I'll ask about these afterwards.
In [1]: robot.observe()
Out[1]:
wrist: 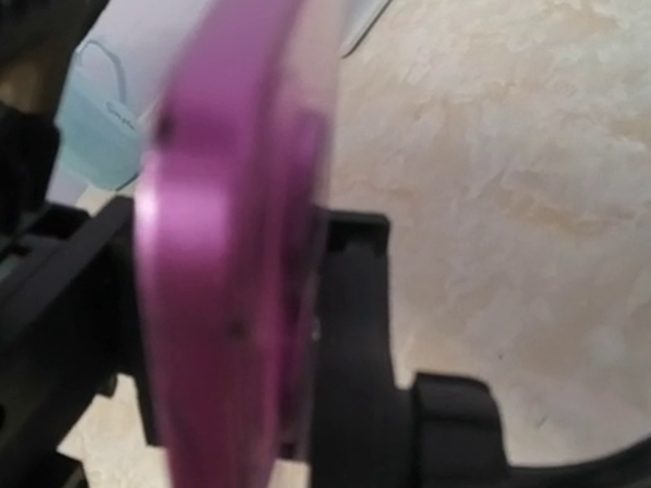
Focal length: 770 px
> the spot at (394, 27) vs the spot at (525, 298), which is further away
The spot at (394, 27).
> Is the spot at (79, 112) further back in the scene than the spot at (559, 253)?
Yes.
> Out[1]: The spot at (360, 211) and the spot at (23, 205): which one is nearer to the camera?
The spot at (23, 205).
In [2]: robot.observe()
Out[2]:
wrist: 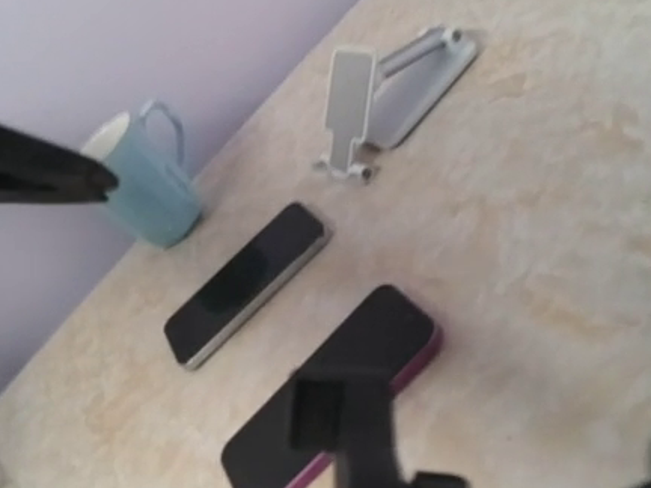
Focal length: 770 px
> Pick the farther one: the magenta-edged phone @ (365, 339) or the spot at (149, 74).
The spot at (149, 74).
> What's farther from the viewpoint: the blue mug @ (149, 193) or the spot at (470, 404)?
The blue mug @ (149, 193).
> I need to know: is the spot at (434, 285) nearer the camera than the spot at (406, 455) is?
No.
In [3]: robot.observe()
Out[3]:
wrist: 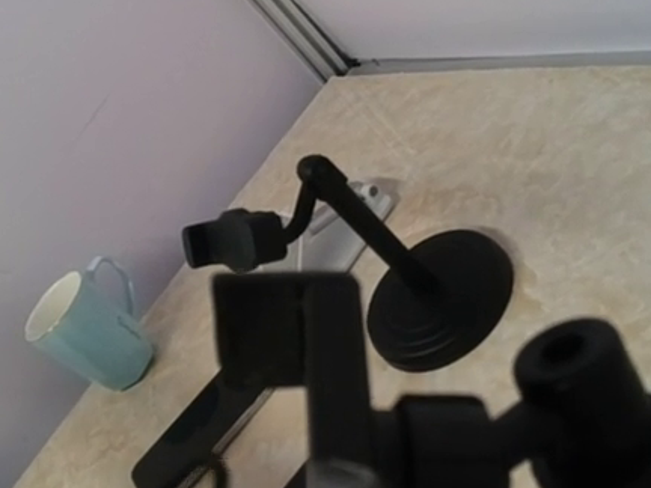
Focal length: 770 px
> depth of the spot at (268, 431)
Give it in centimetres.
57.2cm.
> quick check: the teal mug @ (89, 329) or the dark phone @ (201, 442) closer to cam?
The dark phone.
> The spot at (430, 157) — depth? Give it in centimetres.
67.0cm.
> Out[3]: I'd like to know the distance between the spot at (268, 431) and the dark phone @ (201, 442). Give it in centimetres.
6.7cm.
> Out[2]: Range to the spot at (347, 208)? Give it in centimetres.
55.7cm.
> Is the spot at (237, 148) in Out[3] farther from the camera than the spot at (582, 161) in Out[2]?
Yes.
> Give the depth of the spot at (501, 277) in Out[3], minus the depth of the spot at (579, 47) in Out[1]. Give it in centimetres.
13.9cm.
